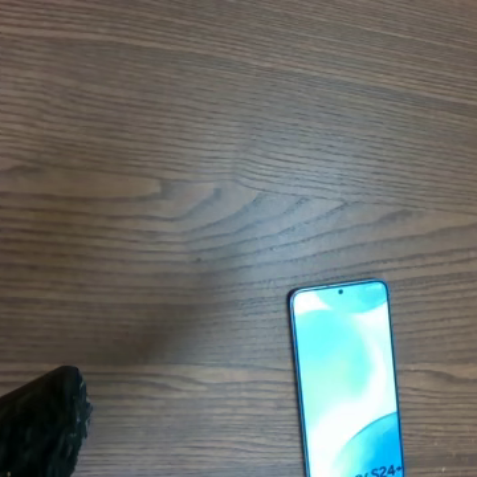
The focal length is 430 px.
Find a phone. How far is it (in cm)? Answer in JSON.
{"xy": [338, 312], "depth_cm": 30.9}
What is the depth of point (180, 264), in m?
0.290
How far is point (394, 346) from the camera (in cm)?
32.0
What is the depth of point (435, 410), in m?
0.340
